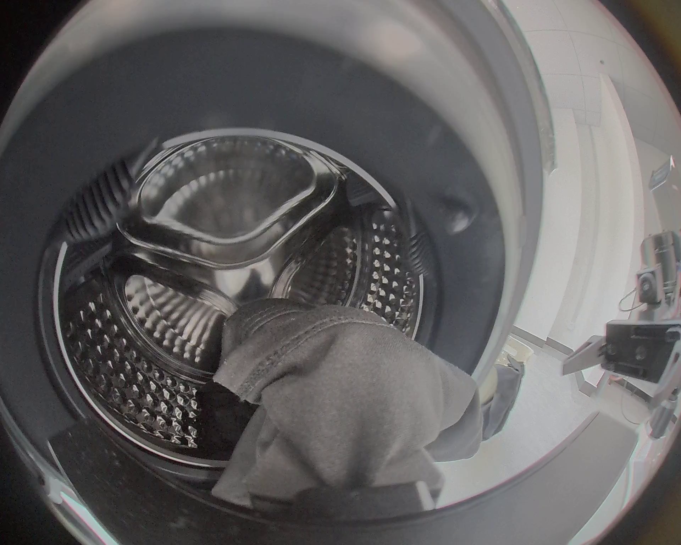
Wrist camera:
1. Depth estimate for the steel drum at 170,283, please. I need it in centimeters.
About 22.8 centimeters.
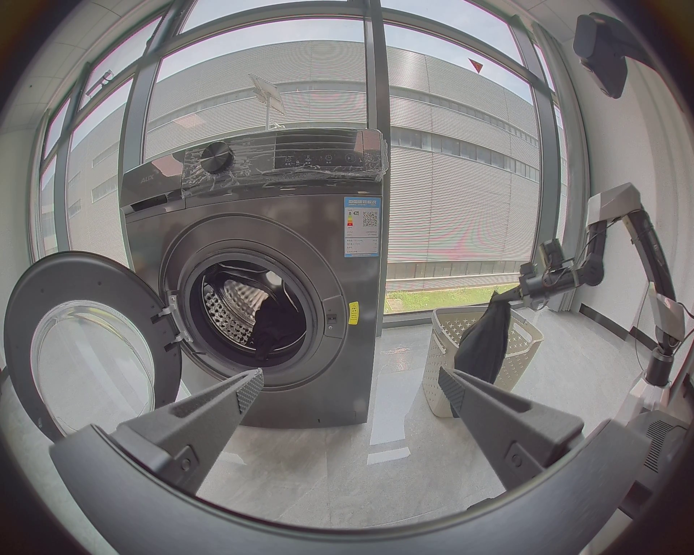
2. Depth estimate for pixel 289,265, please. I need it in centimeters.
About 35.3 centimeters.
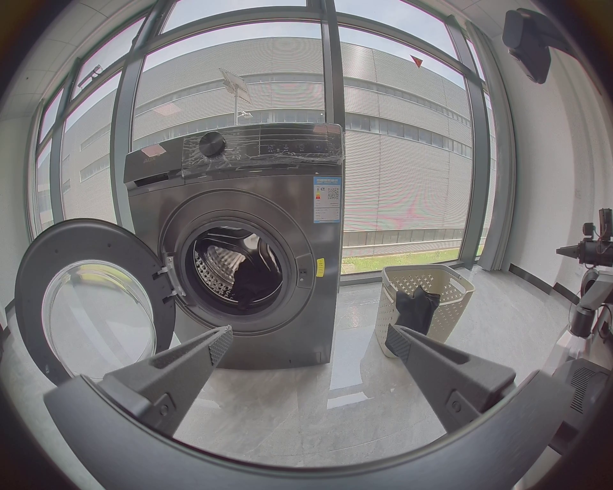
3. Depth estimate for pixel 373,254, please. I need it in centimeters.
About 120.3 centimeters.
